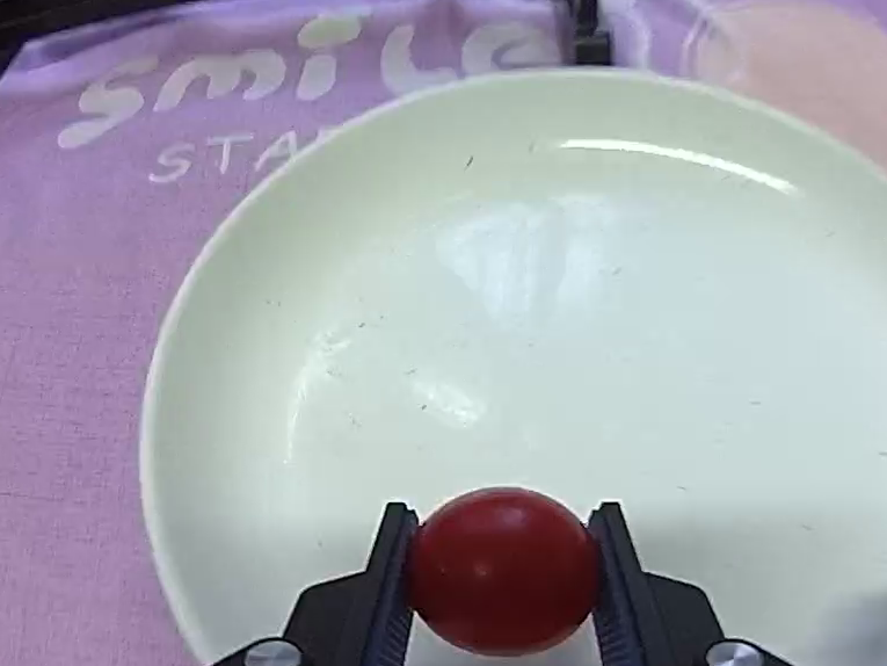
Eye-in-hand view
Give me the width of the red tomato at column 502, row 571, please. About 29 millimeters
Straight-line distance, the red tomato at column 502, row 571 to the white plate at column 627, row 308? About 134 millimeters
